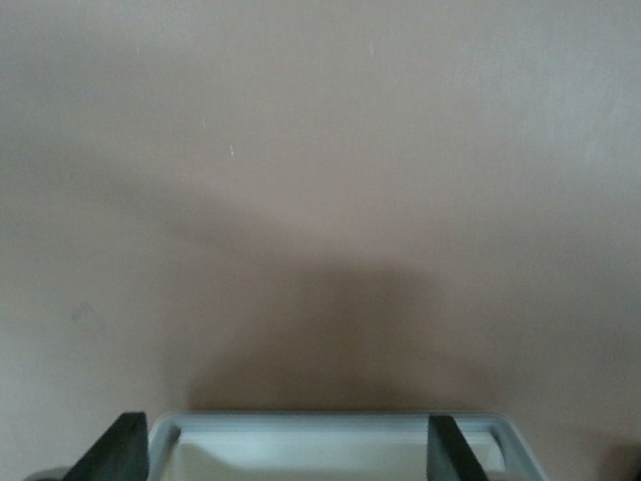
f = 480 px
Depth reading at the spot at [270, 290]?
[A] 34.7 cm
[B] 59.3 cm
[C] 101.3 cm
A

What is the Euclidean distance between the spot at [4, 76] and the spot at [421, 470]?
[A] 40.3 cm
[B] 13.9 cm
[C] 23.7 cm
A

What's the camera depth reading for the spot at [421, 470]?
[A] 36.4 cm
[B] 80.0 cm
A

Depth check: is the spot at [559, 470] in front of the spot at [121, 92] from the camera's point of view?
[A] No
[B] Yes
A

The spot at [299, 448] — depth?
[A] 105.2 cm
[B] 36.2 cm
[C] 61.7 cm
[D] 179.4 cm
B

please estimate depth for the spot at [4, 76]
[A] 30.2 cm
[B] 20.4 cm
A

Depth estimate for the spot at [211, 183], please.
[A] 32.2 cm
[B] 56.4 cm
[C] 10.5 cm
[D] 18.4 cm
A

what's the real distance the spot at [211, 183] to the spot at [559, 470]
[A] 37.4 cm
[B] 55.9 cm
A

